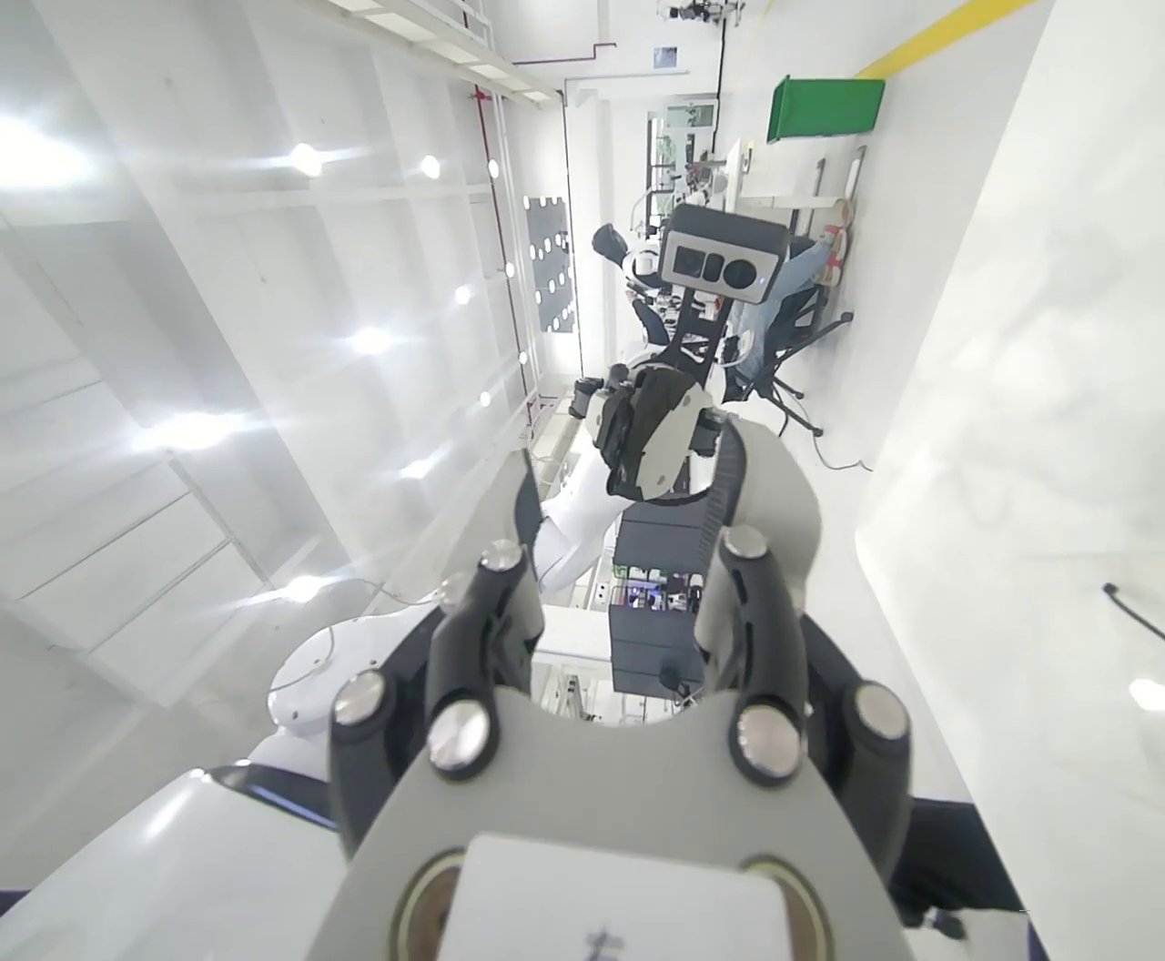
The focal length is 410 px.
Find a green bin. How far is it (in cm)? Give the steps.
Location: (806, 108)
Edge pixels: (771, 109), (877, 112)
Span in the image = √((877 - 771)² + (112 - 109)²) = 106 px
True span ≈ 48.5 cm
Depth = focal length × true span / span in the image = 410 × 48.5 / 106 = 187.6 cm
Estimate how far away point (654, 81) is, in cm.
544.8
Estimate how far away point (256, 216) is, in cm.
319.3
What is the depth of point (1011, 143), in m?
0.288
